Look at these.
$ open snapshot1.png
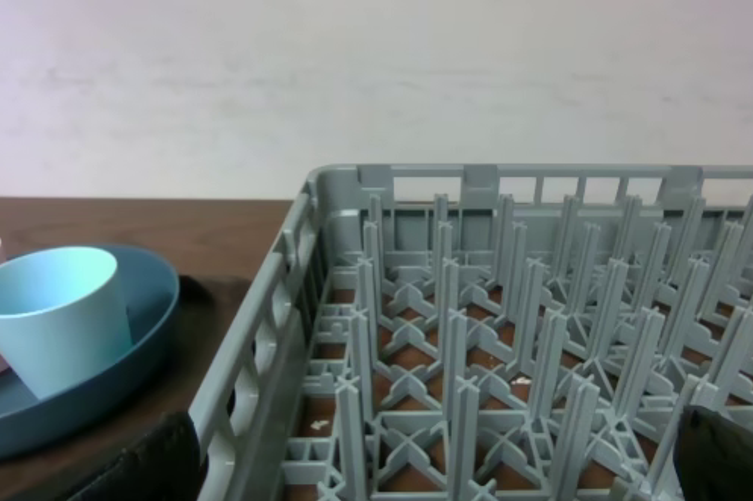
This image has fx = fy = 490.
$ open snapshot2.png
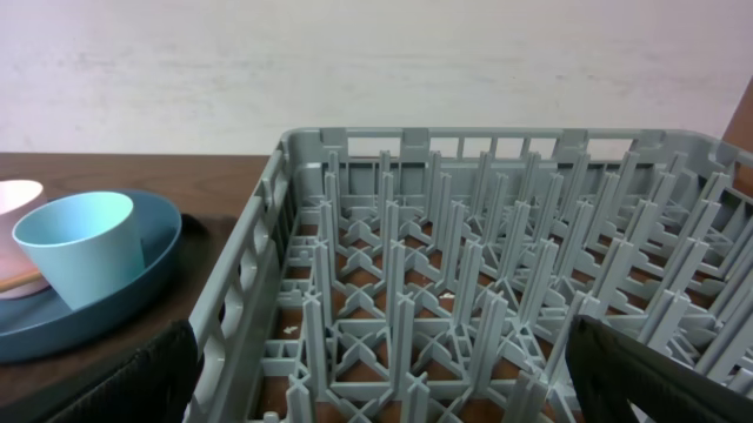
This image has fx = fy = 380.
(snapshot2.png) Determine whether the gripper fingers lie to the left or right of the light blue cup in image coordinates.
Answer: right
